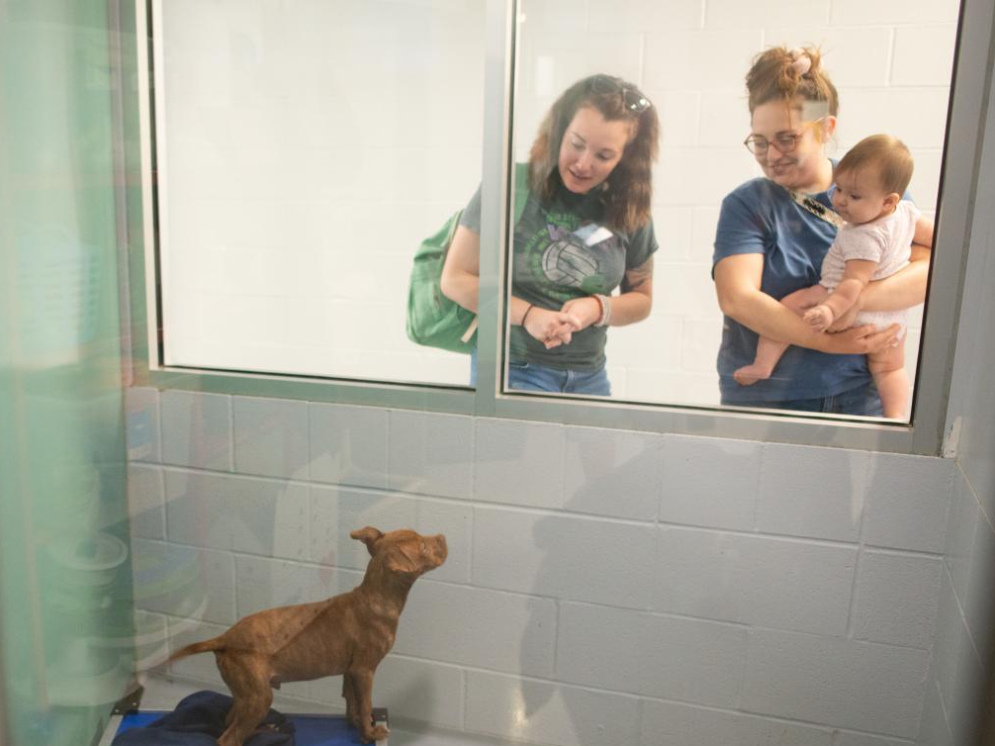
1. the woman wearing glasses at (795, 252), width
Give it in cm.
39 cm
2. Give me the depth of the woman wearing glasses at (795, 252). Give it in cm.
202 cm
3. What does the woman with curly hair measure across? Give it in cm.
37 cm
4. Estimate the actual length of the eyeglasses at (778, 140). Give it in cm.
15 cm
